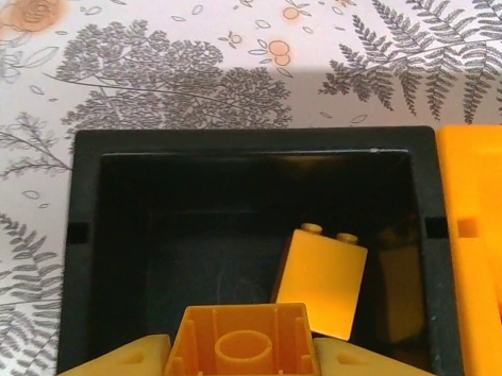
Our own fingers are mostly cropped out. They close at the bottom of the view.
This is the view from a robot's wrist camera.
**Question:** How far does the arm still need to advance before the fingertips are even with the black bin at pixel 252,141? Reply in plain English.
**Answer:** 6.2 centimetres.

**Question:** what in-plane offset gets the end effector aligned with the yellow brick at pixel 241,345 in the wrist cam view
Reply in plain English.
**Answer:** Slide 0.0 centimetres left and 0.5 centimetres up.

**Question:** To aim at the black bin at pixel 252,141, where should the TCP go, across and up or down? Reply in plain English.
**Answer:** Go 0.4 centimetres right and 3.2 centimetres up.

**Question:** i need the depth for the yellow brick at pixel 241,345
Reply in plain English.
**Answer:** Roughly 9.1 centimetres.

